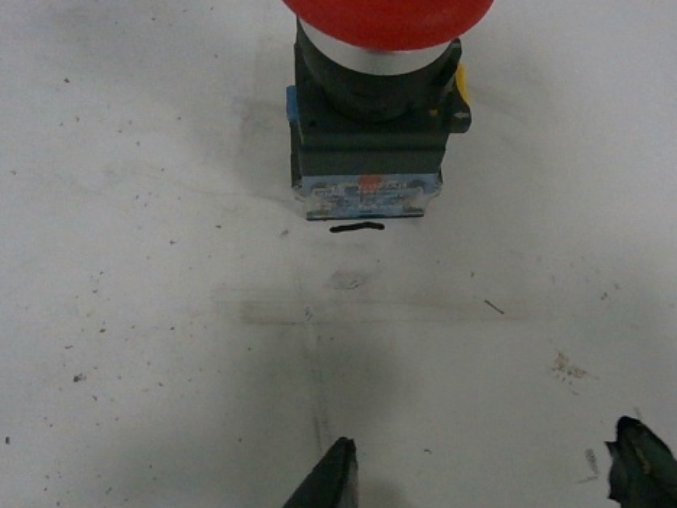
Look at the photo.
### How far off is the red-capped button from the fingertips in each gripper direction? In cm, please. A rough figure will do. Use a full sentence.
The end effector reaches the red-capped button with its fingertips after moving 1 cm left, 7 cm up and 3 cm forward.

